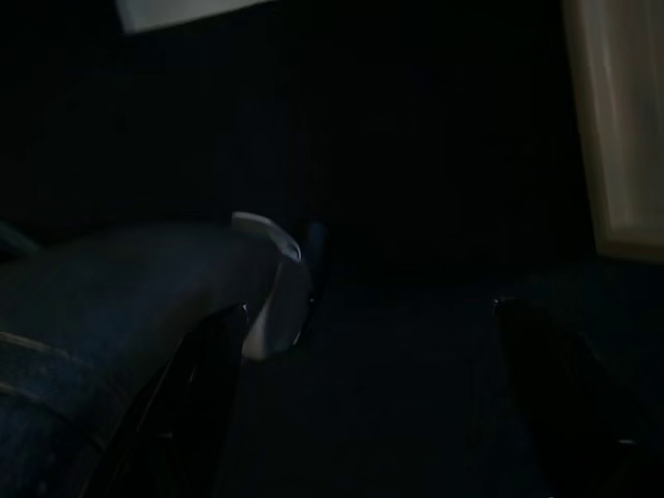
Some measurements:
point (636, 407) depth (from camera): 6.7 centimetres
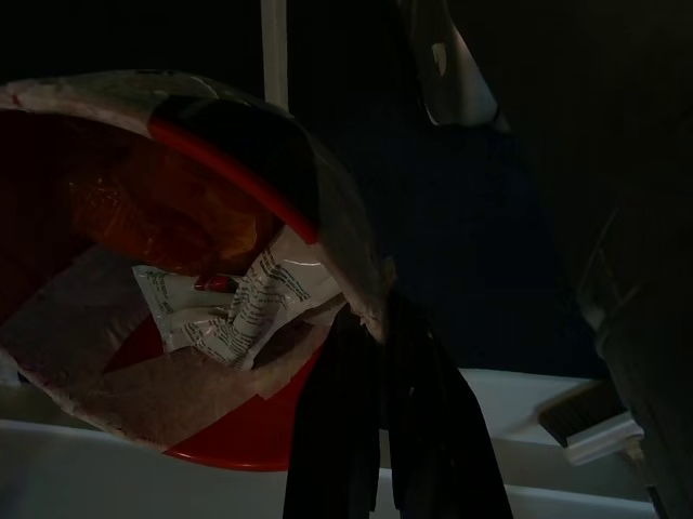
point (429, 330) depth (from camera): 8.2 centimetres
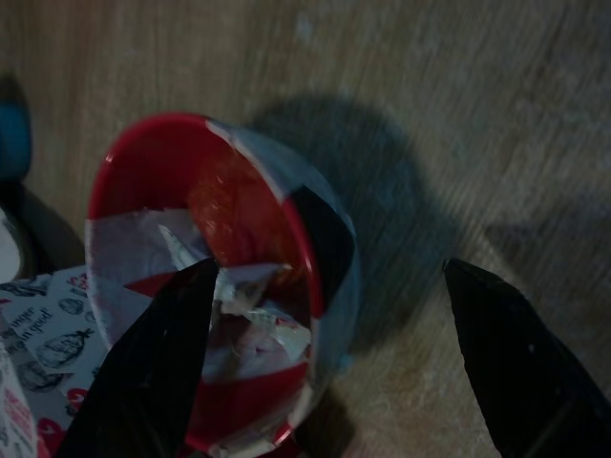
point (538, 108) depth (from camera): 12.5 centimetres
